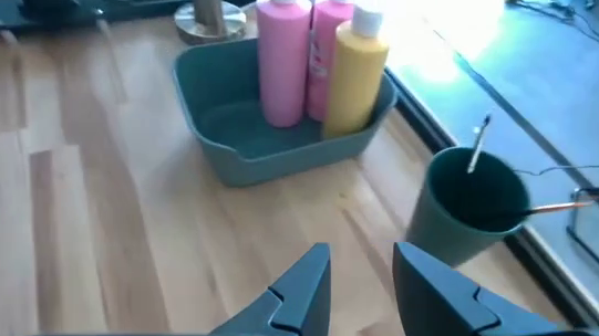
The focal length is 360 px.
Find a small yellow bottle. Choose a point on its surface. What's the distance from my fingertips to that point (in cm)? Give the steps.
Where the fingertips would meet: pixel (368, 254), depth ≈ 10.9 cm
Small yellow bottle: pixel (362, 45), depth ≈ 29.9 cm
Ahead = object depth − fingertip depth = 29.9 − 10.9 = 19.0 cm
Right of the fingertips ≈ 1.4 cm
Down from the fingertips ≈ -14.2 cm
Straight-line distance = √(ahead² + right² + down²) = √(19.0² + 1.4² + (-14.2)²) = 23.8 cm
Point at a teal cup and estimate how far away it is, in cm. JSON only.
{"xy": [471, 206], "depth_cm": 31.4}
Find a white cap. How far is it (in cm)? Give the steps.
Pixel: (367, 21)
Edges: (353, 18), (381, 25)
Span in the image = √((381 − 353)² + (25 − 18)²) = 29 px
Actual span ≈ 2.3 cm
Depth = focal length × actual span / span in the image = 360 × 2.3 / 29 = 28.6 cm
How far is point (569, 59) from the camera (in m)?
2.226
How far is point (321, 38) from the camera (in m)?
0.335
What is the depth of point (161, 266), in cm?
31.0
